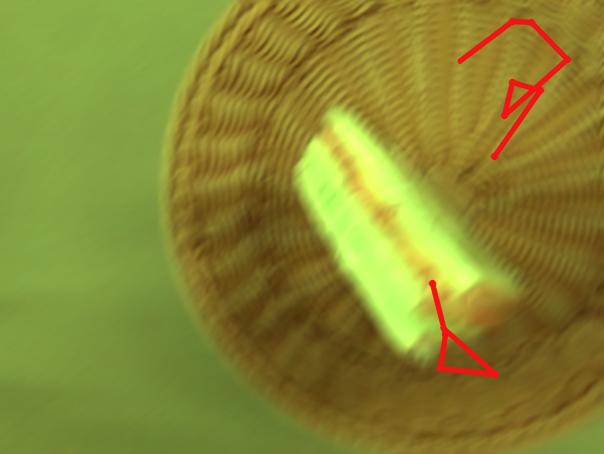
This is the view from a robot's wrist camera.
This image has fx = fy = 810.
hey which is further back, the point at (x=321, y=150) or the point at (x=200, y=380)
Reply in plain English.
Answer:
Of the point at (x=321, y=150) and the point at (x=200, y=380), the one farther from the camera is the point at (x=200, y=380).
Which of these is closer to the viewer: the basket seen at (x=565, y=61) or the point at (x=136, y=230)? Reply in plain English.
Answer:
Of the basket seen at (x=565, y=61) and the point at (x=136, y=230), the shallower in depth is the basket seen at (x=565, y=61).
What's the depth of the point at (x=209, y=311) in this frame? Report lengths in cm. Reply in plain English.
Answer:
Along the camera's viewing axis, the point at (x=209, y=311) is 46 cm out.
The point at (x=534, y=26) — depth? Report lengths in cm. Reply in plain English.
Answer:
The camera is separated from the point at (x=534, y=26) by 44 cm.
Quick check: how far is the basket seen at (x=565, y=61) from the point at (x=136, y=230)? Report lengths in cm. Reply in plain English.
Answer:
The vector from the basket seen at (x=565, y=61) to the point at (x=136, y=230) has a length of 27 cm.
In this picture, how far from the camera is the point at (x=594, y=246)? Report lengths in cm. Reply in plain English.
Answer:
The distance from the camera to the point at (x=594, y=246) is 46 cm.
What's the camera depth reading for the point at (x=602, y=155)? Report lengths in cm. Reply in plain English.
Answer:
The point at (x=602, y=155) sits 45 cm from the camera.
